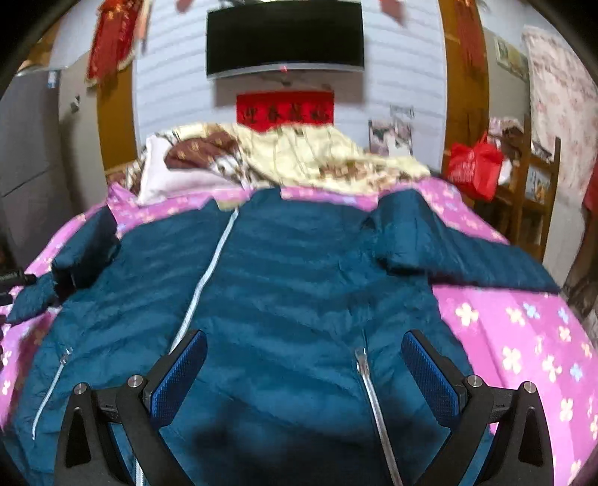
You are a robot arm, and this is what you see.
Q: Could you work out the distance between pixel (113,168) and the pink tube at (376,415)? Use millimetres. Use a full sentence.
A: I can't see the pink tube here.
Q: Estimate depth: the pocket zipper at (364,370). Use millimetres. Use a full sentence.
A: The camera depth at the pocket zipper at (364,370) is 181 millimetres.
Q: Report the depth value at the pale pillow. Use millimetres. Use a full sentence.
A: Seen from the camera, the pale pillow lies at a depth of 684 millimetres.
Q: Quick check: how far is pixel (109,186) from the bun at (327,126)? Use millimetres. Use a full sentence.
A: I don't see any bun in this image.
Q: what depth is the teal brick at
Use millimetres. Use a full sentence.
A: I can't see the teal brick here.
